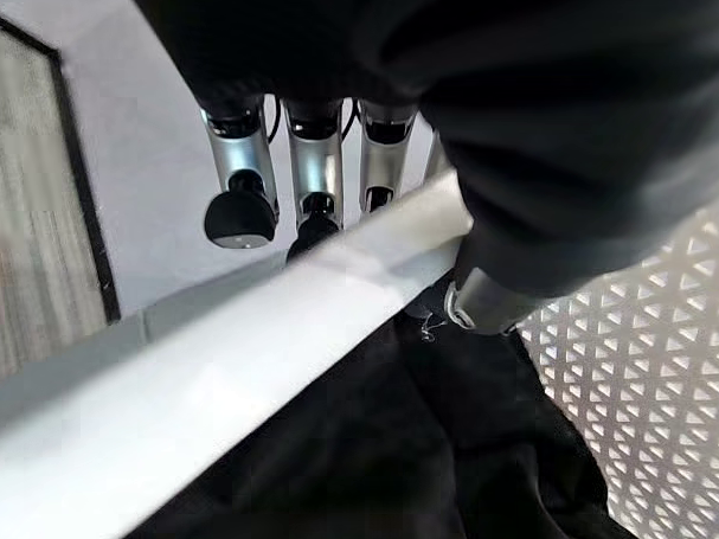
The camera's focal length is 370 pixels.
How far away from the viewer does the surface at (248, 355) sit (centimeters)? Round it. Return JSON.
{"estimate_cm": 10}
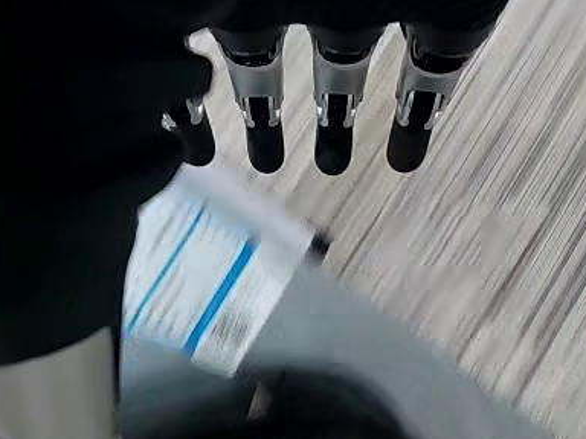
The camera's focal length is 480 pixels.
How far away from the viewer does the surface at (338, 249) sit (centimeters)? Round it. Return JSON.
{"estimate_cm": 97}
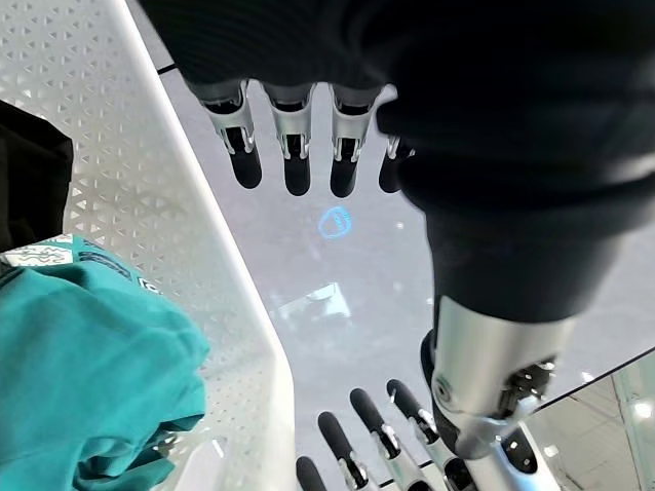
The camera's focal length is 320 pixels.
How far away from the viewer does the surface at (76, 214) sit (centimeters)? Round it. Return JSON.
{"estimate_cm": 23}
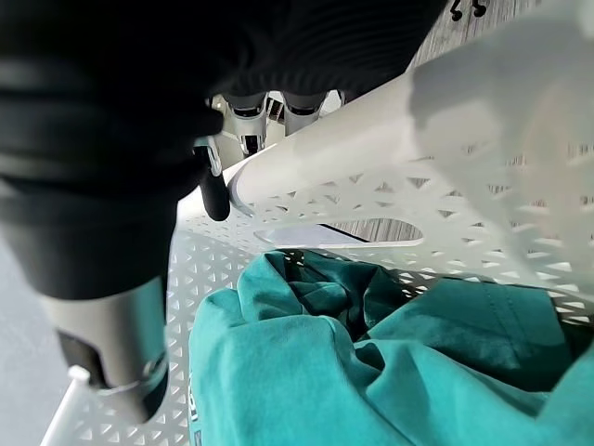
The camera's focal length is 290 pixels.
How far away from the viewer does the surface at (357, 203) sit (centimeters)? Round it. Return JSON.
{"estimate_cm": 10}
